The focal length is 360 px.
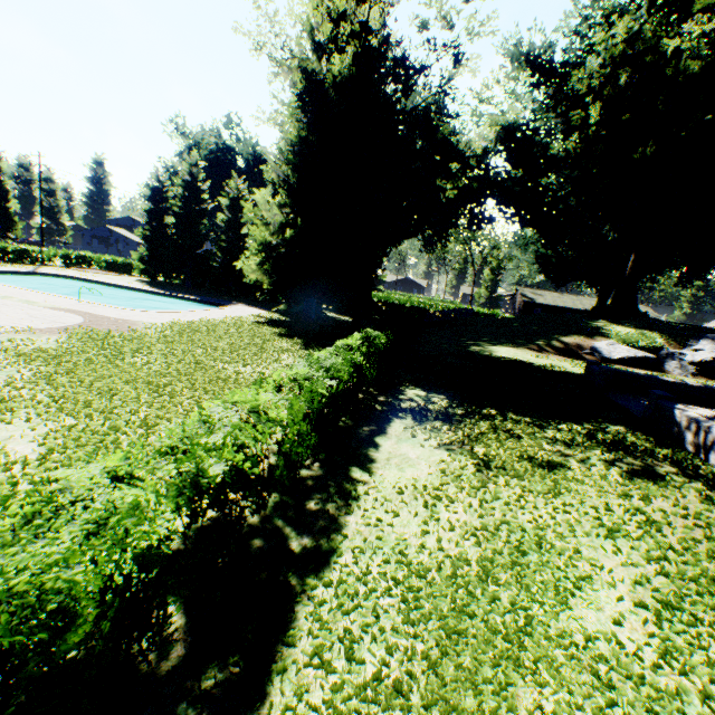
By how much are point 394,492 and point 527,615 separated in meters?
2.81

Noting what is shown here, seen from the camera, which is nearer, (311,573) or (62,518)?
(62,518)

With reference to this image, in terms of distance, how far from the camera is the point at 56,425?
739 cm

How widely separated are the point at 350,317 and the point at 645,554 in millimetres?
31549

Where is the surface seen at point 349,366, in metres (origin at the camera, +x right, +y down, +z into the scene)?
(-0.21, 0.24, 9.08)

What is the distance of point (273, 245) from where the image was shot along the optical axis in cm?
2395

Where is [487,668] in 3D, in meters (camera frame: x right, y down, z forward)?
(1.26, 3.02, 3.47)

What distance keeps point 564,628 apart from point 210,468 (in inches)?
167

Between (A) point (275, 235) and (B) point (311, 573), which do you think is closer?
(B) point (311, 573)

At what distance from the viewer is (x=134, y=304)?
32938 mm

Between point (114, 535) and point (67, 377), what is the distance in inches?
371

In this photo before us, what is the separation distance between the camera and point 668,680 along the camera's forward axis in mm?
3332

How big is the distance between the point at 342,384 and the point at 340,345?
2.70 meters

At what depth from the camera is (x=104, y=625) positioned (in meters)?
2.51

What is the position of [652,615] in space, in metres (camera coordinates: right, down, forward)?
(3.30, 2.88, 3.99)

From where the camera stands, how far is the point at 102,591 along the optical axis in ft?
9.32

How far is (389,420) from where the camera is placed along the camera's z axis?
10172 mm

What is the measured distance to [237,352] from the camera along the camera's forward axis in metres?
15.0

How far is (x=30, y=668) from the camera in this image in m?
2.04

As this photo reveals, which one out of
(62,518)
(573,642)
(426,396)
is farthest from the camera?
(426,396)

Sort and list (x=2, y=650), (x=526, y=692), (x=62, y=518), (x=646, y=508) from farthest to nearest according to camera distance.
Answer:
(x=646, y=508) → (x=526, y=692) → (x=62, y=518) → (x=2, y=650)

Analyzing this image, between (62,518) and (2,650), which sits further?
(62,518)

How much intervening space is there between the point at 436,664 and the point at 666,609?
2818mm
